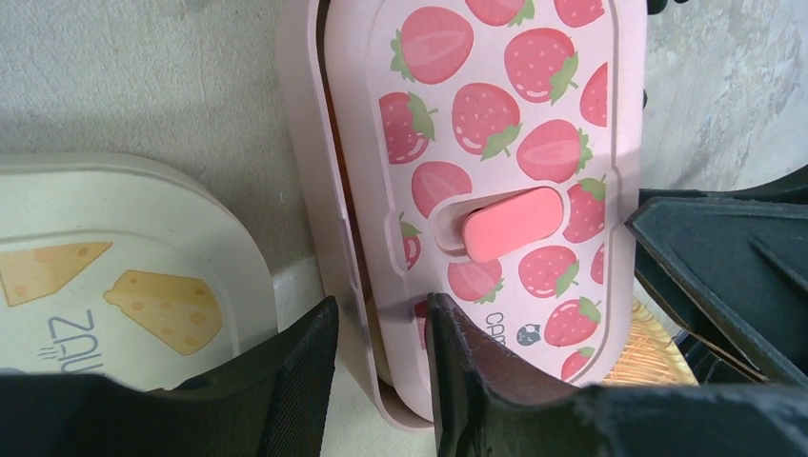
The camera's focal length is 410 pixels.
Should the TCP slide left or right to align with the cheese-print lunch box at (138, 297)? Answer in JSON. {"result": "left"}
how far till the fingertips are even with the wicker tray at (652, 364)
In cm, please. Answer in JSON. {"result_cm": 4.7}
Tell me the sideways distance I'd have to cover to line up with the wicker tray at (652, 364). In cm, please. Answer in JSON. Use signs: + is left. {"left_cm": -19.0}
